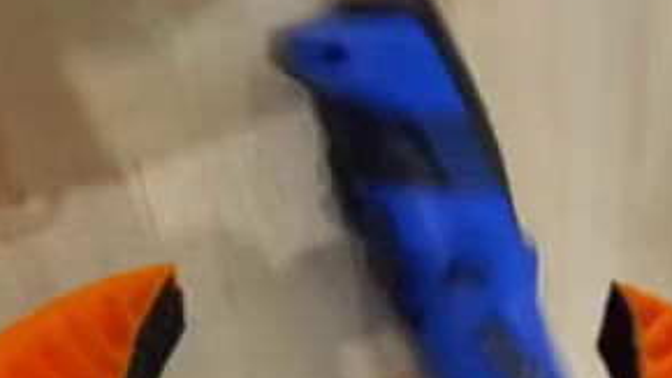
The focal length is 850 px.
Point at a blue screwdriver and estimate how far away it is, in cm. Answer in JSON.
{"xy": [448, 281], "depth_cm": 26.7}
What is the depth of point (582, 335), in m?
0.373
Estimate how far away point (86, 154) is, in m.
0.233
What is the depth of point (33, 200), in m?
0.230
